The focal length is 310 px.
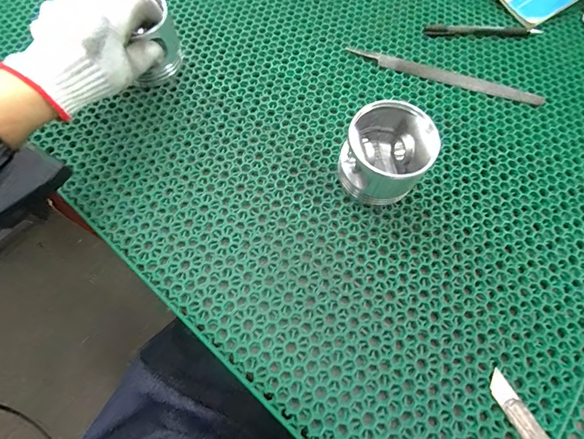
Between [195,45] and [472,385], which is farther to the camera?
[195,45]

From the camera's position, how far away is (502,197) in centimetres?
32.8

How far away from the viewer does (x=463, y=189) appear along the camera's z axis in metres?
0.331

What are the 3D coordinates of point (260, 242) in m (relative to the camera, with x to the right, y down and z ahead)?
(-0.031, 0.023, 0.309)

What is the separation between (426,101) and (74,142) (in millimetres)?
411

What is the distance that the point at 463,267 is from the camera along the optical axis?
300 millimetres

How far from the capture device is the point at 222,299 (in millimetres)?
288

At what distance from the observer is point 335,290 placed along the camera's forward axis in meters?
0.292

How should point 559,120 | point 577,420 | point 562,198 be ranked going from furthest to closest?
point 559,120 → point 562,198 → point 577,420

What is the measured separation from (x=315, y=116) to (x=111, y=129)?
0.235 meters

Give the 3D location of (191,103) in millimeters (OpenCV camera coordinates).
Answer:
(-120, -138, 368)

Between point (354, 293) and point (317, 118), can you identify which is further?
point (317, 118)

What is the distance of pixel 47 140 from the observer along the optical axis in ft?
1.132

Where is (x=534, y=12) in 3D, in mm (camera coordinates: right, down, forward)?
(326, -277, 417)

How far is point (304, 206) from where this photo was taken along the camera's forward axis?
322mm

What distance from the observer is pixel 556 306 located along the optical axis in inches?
11.31

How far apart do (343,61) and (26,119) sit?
339mm

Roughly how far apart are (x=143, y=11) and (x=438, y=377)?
424mm

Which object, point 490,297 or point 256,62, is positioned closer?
point 490,297

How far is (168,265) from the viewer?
0.978 feet

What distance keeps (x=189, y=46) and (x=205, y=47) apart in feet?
0.065

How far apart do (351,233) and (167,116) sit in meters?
0.251

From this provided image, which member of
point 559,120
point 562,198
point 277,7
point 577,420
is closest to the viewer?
point 577,420
